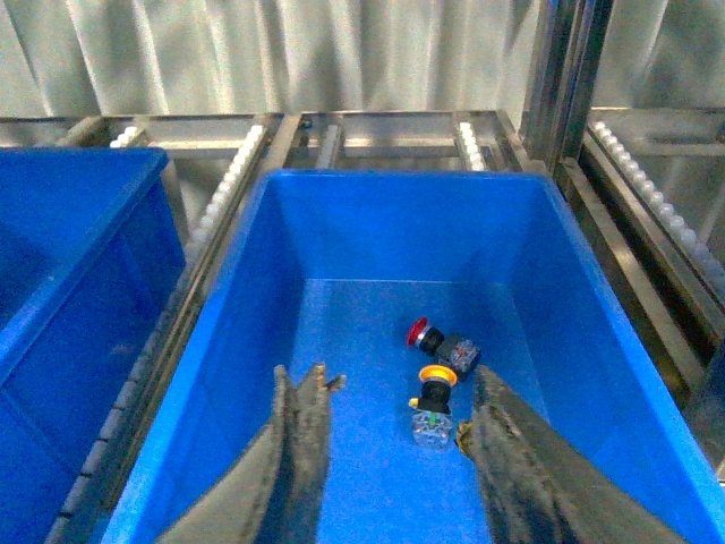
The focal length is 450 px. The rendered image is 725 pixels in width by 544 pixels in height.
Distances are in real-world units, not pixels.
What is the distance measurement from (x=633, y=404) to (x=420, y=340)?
9.36 inches

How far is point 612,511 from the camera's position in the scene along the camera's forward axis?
61mm

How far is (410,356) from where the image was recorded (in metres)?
0.525

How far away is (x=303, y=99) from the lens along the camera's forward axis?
1.031 meters

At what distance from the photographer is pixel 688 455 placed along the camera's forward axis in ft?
0.886

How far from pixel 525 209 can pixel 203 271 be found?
17.83 inches

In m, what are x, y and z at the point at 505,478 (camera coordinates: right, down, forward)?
(0.025, 0.035, 0.077)

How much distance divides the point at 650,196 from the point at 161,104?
1.041 m

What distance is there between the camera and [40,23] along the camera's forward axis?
0.975m

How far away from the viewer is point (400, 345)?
21.25 inches

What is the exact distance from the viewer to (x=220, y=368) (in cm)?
36.0

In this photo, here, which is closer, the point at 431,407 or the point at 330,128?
the point at 431,407

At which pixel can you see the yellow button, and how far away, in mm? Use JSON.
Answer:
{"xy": [436, 381], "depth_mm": 466}

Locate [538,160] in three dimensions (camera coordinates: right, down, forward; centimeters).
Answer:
(35.7, -23.8, 91.4)

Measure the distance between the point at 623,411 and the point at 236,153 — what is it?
0.918 m

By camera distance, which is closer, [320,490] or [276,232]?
[320,490]

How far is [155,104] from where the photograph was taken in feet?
3.439

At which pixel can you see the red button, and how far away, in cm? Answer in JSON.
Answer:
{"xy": [424, 333], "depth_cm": 52.3}

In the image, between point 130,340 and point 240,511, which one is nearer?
point 240,511
